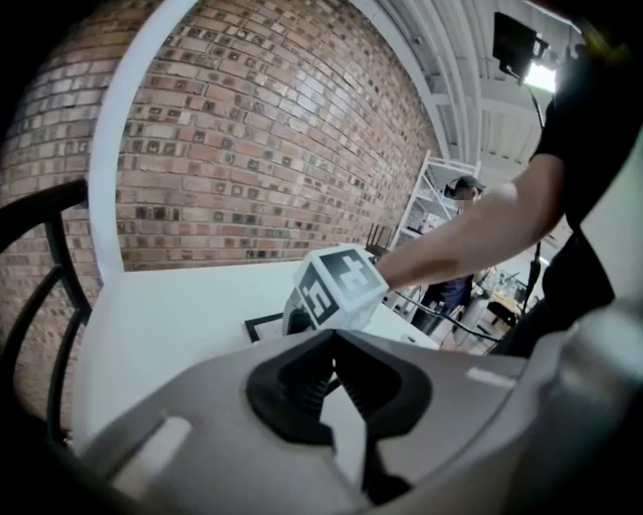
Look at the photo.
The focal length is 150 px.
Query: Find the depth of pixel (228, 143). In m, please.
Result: 0.467 meters, roughly.
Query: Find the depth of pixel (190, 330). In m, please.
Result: 0.215 meters, roughly.
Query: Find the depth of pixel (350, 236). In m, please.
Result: 1.333 meters, roughly.
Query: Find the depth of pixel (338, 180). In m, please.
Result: 0.955 meters, roughly.
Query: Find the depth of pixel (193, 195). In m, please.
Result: 0.469 meters, roughly.
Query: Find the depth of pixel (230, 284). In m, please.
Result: 0.377 meters, roughly.
